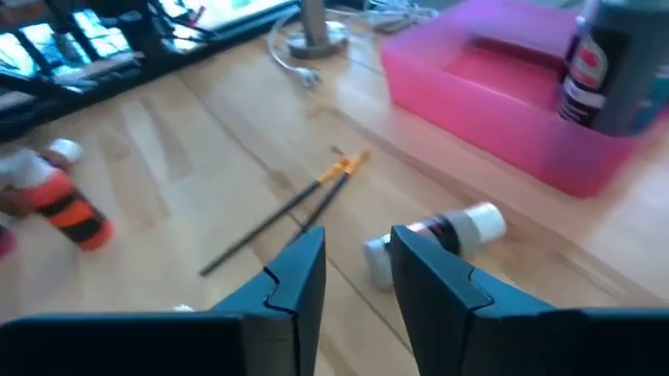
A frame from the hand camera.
Q: If an object sitting exactly at the photo's centre swapped places with the white cap at (484, 213), which way would the white cap at (484, 213) move, left or right?
A: left
Q: Suppose a robot must pull the pink tray at (473, 64), not push it, so it ends up further off-centre in the image. Which side of the pink tray at (473, 64) should the gripper hold, left or right?
A: right
Q: If you were moving the white cap at (484, 213) instead, would you move it right or left, as the camera sees it, to put it dead centre?
A: left
